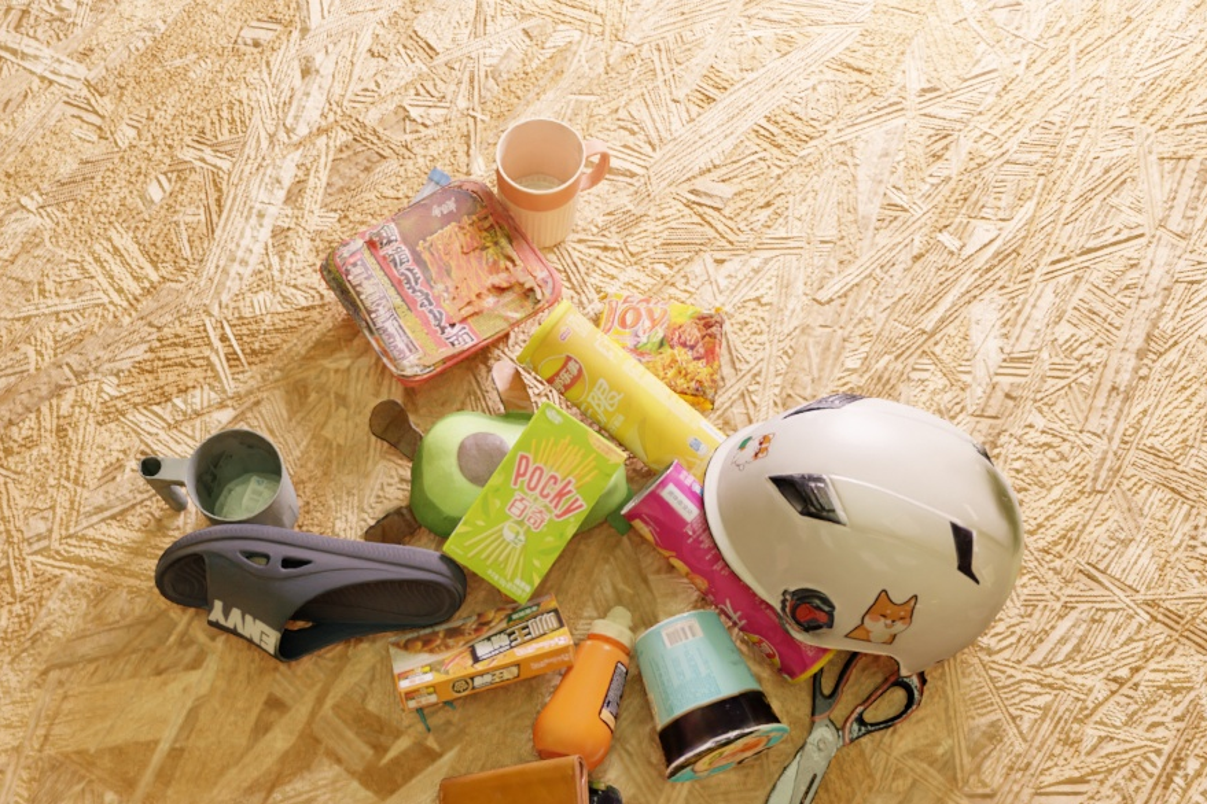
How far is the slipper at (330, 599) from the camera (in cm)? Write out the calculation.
Opposite edges: (155, 570), (456, 613)
True span across the view ≈ 25.8 cm
Apparent span = sqrt((456 - 155)^2 + (613 - 570)^2) = 304 px
Focal length ≈ 1260 px
Depth = focal length * true span / apparent span = 1260 * 25.8 / 304 = 106.9 cm
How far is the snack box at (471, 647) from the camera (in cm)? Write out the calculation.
Opposite edges: (394, 677), (568, 628)
True span across the view ≈ 15.6 cm
Apparent span = sqrt((568 - 394)^2 + (677 - 628)^2) = 181 px
Depth = focal length * true span / apparent span = 1260 * 15.6 / 181 = 108.6 cm
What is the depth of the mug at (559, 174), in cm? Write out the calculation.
Opposite edges: (550, 119), (550, 247)
True span across the view ≈ 12.4 cm
Apparent span = 247 - 119 = 128 px
Depth = focal length * true span / apparent span = 1260 * 12.4 / 128 = 122.1 cm
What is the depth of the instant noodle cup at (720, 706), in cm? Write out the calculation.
Opposite edges: (662, 620), (735, 765)
True span across the view ≈ 13.8 cm
Apparent span = sqrt((735 - 662)^2 + (765 - 620)^2) = 162 px
Depth = focal length * true span / apparent span = 1260 * 13.8 / 162 = 107.3 cm
